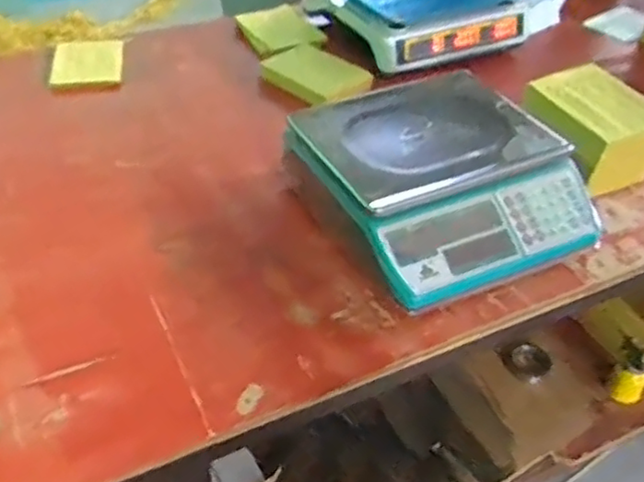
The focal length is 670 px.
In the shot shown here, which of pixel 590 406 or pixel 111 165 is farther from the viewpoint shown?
pixel 590 406

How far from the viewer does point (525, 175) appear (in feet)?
2.761

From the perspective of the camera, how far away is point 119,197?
0.911 metres

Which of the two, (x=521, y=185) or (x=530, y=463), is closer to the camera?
(x=521, y=185)

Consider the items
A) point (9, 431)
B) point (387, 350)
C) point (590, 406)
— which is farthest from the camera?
point (590, 406)

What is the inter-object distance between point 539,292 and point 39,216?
25.10 inches

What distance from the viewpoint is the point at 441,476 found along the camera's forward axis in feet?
3.919

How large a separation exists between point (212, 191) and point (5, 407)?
406 mm

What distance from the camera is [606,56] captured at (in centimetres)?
137.5

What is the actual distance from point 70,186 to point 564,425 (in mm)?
965

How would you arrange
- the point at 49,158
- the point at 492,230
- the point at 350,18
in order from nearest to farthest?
the point at 492,230
the point at 49,158
the point at 350,18

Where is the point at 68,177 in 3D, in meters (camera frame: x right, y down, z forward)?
(-0.367, -0.091, 0.950)

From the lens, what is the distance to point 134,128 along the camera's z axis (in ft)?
3.482

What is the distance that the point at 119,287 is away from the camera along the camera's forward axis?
0.777m

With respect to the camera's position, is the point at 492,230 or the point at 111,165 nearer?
the point at 492,230

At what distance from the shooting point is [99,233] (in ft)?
2.768

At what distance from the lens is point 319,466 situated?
3.783 feet

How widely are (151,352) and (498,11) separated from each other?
0.935 meters

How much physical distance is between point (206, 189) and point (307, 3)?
0.492 meters

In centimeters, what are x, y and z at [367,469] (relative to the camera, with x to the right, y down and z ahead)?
(8.0, 41.0, 117.4)

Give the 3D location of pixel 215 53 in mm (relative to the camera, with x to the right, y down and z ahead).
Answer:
(-190, -329, 1184)

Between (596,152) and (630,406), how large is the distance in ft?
2.080

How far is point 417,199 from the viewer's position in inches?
31.24
